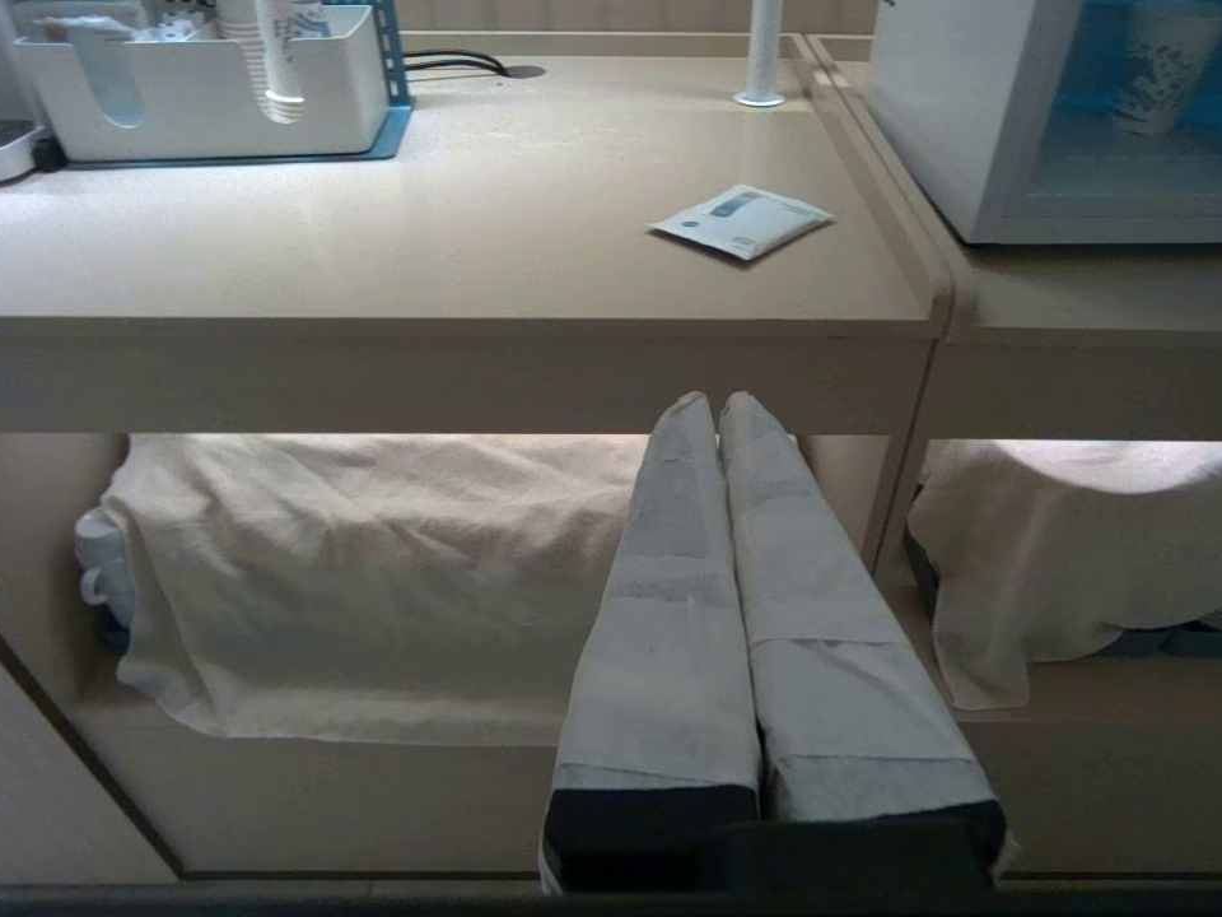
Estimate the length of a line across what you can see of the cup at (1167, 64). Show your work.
True span ≈ 6.3 cm
Opposite edges: (1127, 43), (1198, 80)
Span in pixels = √((1198 − 1127)² + (80 − 43)²) = 80 px
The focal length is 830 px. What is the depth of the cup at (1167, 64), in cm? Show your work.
Depth = focal length × true span / span in pixels = 830 × 6.3 / 80 = 65.4 cm
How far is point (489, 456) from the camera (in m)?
0.896
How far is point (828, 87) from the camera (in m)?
0.884
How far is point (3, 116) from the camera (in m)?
0.778
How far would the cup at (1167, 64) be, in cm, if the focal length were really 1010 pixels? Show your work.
Depth = focal length × true span / span in pixels = 1010 × 6.3 / 80 = 79.5 cm
